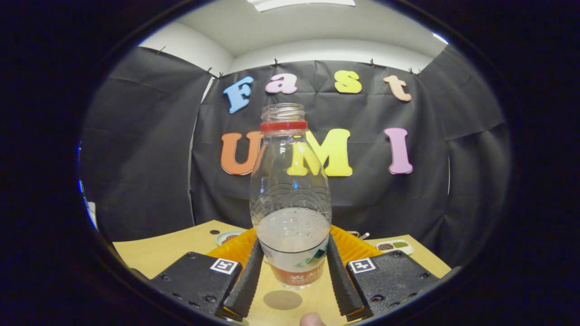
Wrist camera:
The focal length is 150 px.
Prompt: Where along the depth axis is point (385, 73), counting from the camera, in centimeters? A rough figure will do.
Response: It's roughly 76 cm from the lens.

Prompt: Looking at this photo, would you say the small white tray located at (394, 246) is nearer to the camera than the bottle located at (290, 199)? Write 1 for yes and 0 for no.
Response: 0

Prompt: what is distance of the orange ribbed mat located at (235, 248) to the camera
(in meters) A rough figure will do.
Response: About 0.09 m from the camera.

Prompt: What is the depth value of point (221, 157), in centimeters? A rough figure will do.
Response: Around 91 cm.

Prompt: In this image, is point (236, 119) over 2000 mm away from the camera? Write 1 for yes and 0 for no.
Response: 0

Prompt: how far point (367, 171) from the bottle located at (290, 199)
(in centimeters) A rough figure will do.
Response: I'd say 72 cm.

